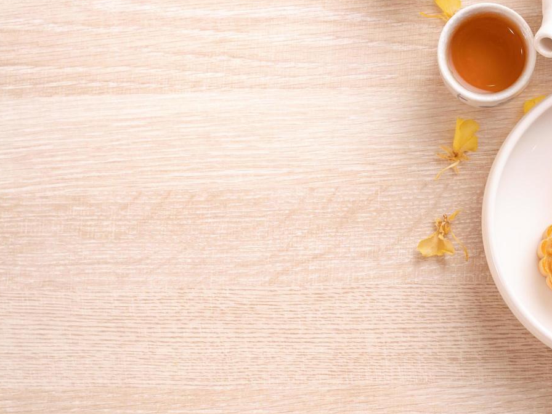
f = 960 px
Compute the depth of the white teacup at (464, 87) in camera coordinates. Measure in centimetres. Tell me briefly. Maybe 59 cm.
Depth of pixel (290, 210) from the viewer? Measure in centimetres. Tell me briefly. I'd say 61 cm.
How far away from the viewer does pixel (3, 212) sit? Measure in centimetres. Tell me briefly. Roughly 62 cm from the viewpoint.
